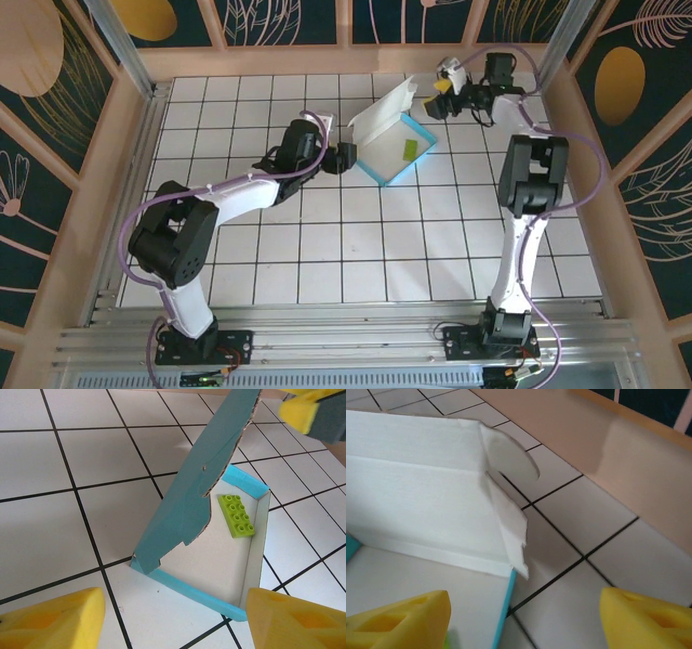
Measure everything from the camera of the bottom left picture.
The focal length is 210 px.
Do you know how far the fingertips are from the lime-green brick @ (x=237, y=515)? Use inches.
I estimate 9in.
